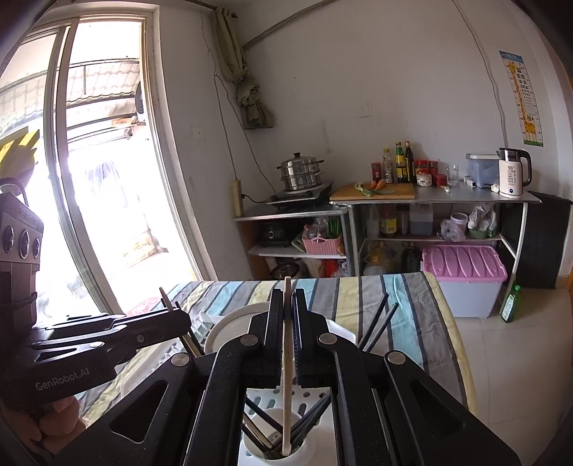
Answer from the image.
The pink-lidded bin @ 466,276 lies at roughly 0.839 metres from the camera.
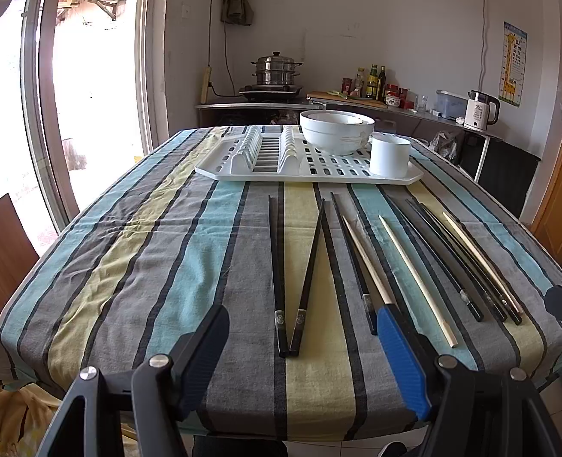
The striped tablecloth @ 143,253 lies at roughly 0.257 metres from the camera.
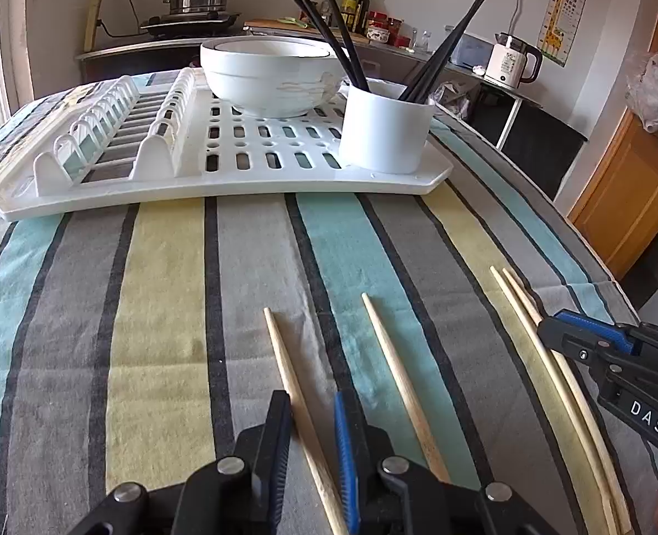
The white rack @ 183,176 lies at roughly 0.211 metres from the camera.
